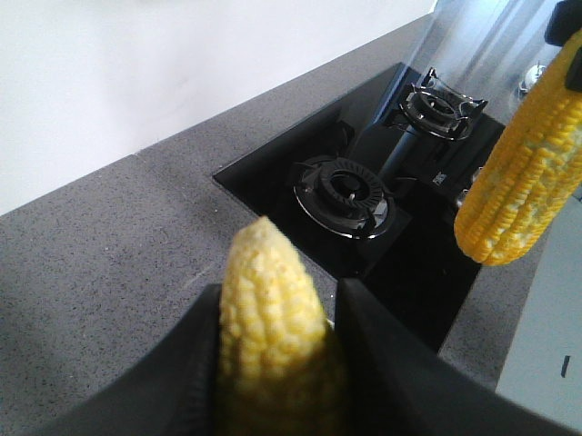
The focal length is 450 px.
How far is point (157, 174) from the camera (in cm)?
66.2
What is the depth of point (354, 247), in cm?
67.5
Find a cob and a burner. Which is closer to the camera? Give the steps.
Cob: pixel (282, 381), depth ~ 9.0 cm
Burner: pixel (344, 197), depth ~ 70.1 cm
Comparison: 9.0 < 70.1
Closer: cob
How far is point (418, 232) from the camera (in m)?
0.74
